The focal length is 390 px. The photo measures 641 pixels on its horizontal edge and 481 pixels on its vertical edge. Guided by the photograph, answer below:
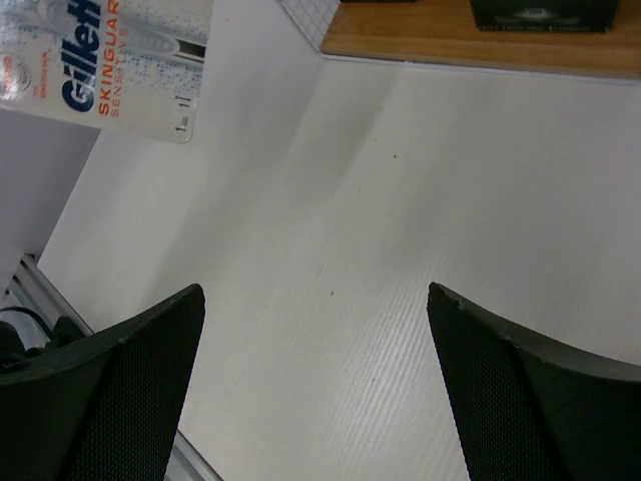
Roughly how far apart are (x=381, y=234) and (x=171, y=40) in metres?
0.22

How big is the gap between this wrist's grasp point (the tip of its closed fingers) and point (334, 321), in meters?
0.21

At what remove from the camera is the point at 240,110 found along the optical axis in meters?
0.49

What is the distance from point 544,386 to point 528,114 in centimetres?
29.3

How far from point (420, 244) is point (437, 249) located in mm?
15

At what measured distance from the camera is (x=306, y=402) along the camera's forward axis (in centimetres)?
34.3

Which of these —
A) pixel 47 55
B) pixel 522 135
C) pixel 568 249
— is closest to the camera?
pixel 47 55

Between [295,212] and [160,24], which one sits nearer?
[160,24]

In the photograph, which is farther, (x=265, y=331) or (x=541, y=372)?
(x=265, y=331)

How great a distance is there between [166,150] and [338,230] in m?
0.31

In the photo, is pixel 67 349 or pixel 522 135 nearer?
pixel 67 349

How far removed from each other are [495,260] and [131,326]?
0.865 feet

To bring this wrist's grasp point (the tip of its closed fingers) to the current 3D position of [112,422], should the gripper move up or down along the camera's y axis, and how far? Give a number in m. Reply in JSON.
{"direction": "down", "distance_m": 0.019}

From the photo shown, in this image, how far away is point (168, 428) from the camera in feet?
0.38

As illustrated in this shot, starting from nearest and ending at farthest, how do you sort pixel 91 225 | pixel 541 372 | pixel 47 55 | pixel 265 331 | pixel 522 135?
pixel 541 372
pixel 47 55
pixel 522 135
pixel 265 331
pixel 91 225

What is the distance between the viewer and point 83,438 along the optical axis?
7.4 centimetres

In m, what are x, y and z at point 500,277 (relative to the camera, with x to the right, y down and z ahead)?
(0.135, 0.027, 0.289)

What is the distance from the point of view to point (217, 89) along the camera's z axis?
0.52 metres

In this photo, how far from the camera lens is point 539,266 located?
0.28 m

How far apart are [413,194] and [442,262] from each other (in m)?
0.07

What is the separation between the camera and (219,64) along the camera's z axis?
0.53 m

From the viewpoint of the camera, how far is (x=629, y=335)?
0.24m

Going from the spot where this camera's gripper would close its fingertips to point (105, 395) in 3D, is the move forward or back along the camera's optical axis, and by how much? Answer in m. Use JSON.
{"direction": "back", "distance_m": 0.068}

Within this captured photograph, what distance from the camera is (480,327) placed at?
103 mm

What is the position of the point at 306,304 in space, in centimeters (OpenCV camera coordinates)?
(-1.1, 5.9, 36.8)

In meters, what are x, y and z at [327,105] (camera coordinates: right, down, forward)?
(0.009, -0.144, 0.416)

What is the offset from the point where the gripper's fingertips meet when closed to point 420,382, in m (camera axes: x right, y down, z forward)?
(0.080, 0.087, 0.150)
